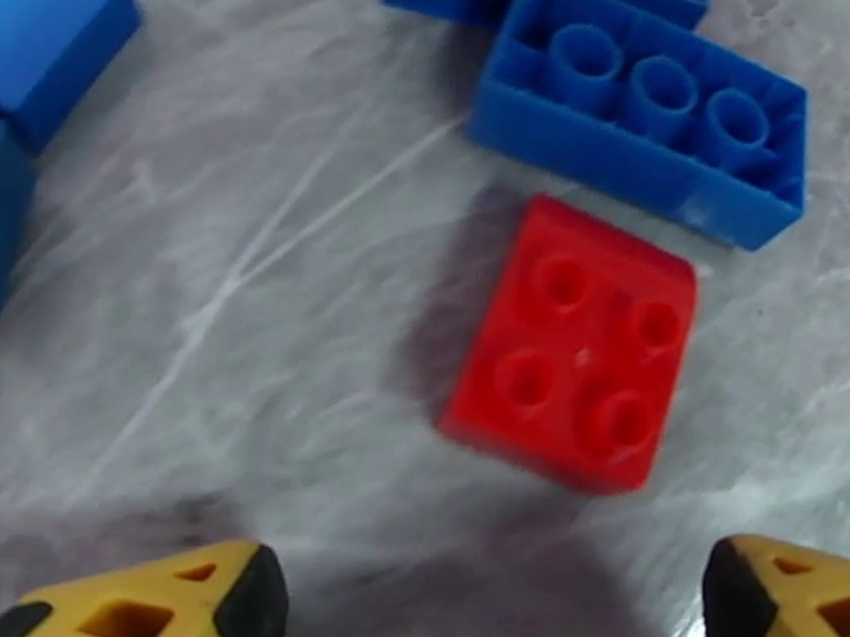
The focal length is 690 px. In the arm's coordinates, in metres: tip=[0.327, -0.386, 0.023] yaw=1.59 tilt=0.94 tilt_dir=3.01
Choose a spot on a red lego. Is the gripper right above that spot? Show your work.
Red lego: at (574, 362)
Going straight down, the gripper lands at: (492, 568)
Gap right in the image ~ 0.008 m
Gap up in the image ~ 0.032 m
Image right, in the arm's axes = (cos(yaw), sin(yaw)) = (cos(1.59), sin(1.59)) = (-0.019, 1.000)
Image up, in the arm's axes = (-sin(yaw), cos(yaw)) = (-1.000, -0.019)
Move = gap right * image right + gap up * image up = 0.008 * (-0.019, 1.000) + 0.032 * (-1.000, -0.019) = (-0.032, 0.007) m
New position = tip + move = (0.327, -0.386) + (-0.032, 0.007) = (0.295, -0.379) m
Length of the move = sqrt((-0.032)**2 + 0.007**2) = 0.033 m
Lined up (within 0.02 m)? 0.033 >= 0.02, so no
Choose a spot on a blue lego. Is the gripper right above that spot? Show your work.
Blue lego: at (601, 92)
Going straight down, the gripper lands at: (492, 568)
Gap right in the image ~ 0.016 m
Gap up in the image ~ 0.082 m
Image right, in the arm's axes = (cos(yaw), sin(yaw)) = (cos(1.59), sin(1.59)) = (-0.019, 1.000)
Image up, in the arm's axes = (-sin(yaw), cos(yaw)) = (-1.000, -0.019)
Move = gap right * image right + gap up * image up = 0.016 * (-0.019, 1.000) + 0.082 * (-1.000, -0.019) = (-0.082, 0.014) m
New position = tip + move = (0.327, -0.386) + (-0.082, 0.014) = (0.245, -0.372) m
Length of the move = sqrt((-0.082)**2 + 0.014**2) = 0.083 m
Lined up (within 0.02 m)? 0.083 >= 0.02, so no
